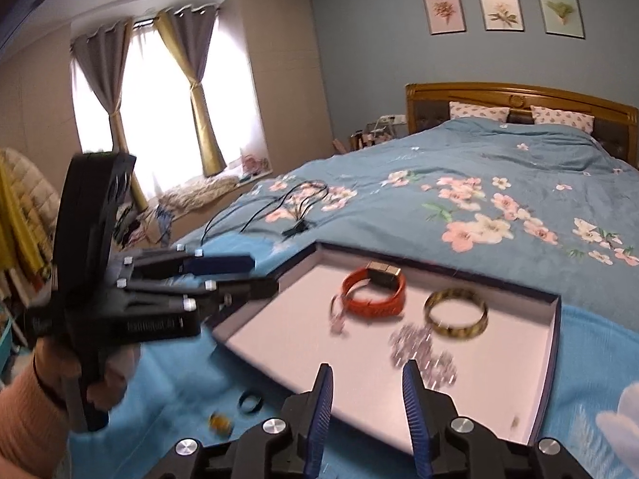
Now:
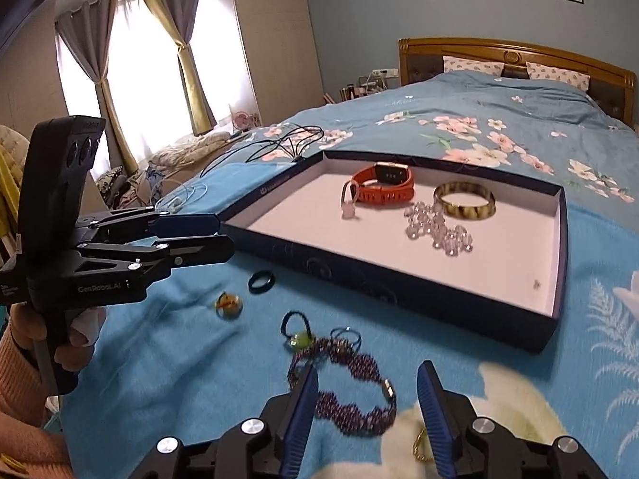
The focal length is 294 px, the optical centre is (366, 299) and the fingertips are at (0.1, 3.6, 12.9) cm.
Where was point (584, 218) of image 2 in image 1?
[580, 324]
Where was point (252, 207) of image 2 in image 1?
[237, 314]
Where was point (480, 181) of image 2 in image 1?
[474, 288]
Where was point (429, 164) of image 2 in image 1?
[423, 266]
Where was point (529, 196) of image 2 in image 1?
[525, 304]
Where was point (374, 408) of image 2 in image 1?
out of view
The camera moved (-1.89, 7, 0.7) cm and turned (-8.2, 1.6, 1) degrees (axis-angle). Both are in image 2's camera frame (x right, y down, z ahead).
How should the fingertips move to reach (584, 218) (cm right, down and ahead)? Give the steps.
In image 1: (580, 324)
Lens distortion: too large to triangulate
Depth ≈ 22.7 cm
Right of the camera ≈ 22.0 cm
Down from the camera ≈ -8.2 cm
From the fingertips = (right, down, depth) - fingertips = (22.0, -8.2, 22.7) - (0.1, 3.6, 12.9) = (21.9, -11.8, 9.8) cm
Between the fingers? no
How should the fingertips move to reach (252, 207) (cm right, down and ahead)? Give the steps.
In image 1: (237, 314)
Lens distortion: too large to triangulate
Depth ≈ 29.3 cm
Right of the camera ≈ -12.4 cm
Down from the camera ≈ -10.1 cm
From the fingertips = (right, down, depth) - fingertips = (-12.4, -10.1, 29.3) - (0.1, 3.6, 12.9) = (-12.5, -13.7, 16.4) cm
Between the fingers? no
